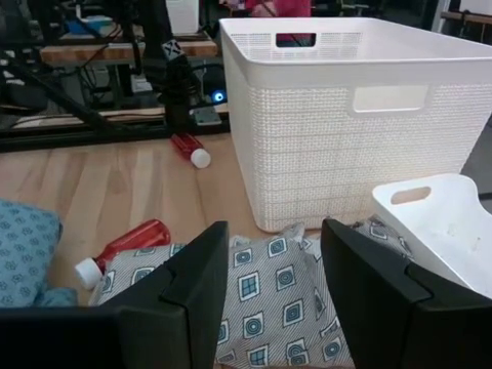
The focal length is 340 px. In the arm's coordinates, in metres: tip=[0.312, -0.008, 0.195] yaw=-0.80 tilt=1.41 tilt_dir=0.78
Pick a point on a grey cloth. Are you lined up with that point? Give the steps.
Grey cloth: at (273, 297)
Going straight down, the gripper lands: below the picture
Error right in the picture ≈ 0.002 m
Error up in the picture ≈ 0.096 m
Picture right, in the arm's axes = (cos(yaw), sin(yaw)) = (cos(-0.80), sin(-0.80)) = (0.697, -0.717)
Picture up, in the arm's axes = (-sin(yaw), cos(yaw)) = (0.717, 0.697)
Move = error right × picture right + error up × picture up = 0.002 × (0.697, -0.717) + 0.096 × (0.717, 0.697) = (0.070, 0.065) m
New position = tip + move = (0.312, -0.008) + (0.070, 0.065) = (0.382, 0.057) m
Length of the move = √(0.070² + 0.065²) = 0.096 m
Lined up (within 0.02 m)? 0.096 ≥ 0.02, so no
